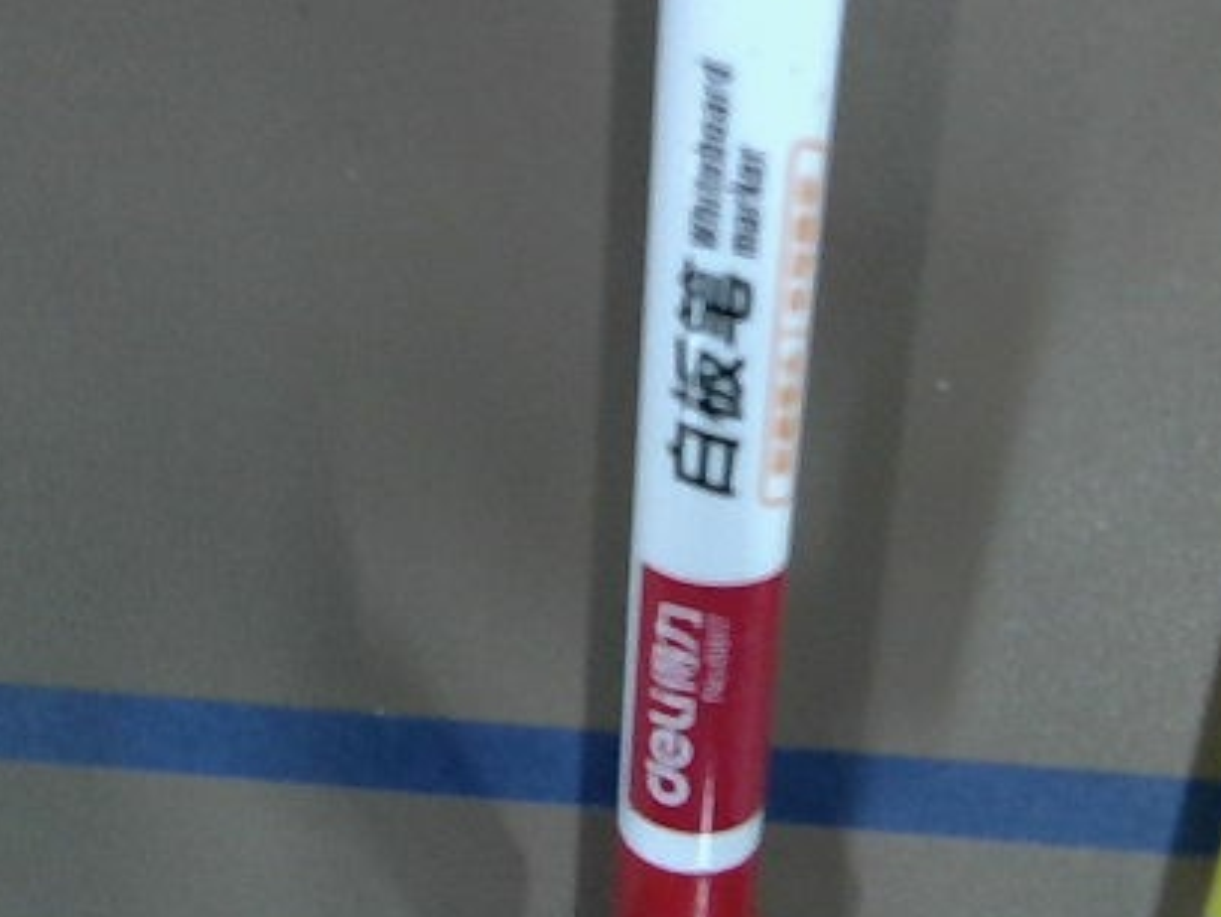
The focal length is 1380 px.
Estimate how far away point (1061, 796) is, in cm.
15.0
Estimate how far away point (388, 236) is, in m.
0.13
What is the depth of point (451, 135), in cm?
13.0
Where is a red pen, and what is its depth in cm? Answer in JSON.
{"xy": [734, 337], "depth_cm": 11.8}
